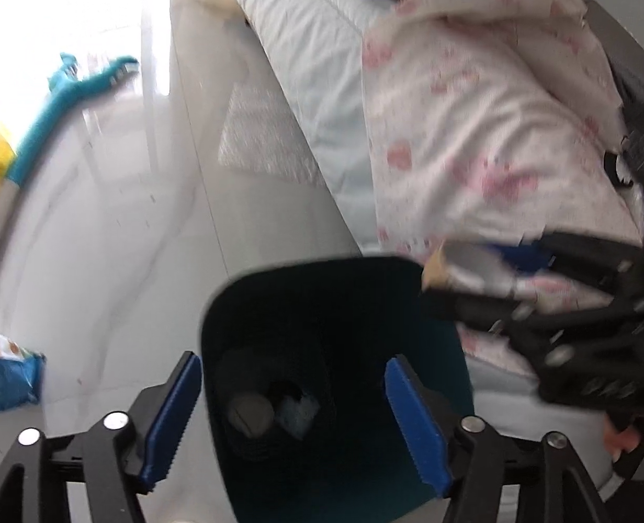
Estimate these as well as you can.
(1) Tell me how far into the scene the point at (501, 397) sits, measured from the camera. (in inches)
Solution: 9.0
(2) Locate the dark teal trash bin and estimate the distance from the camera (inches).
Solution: (444, 347), 11.4 inches
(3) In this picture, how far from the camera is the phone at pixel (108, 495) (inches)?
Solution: Not in view
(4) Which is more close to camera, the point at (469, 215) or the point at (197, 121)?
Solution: point at (469, 215)
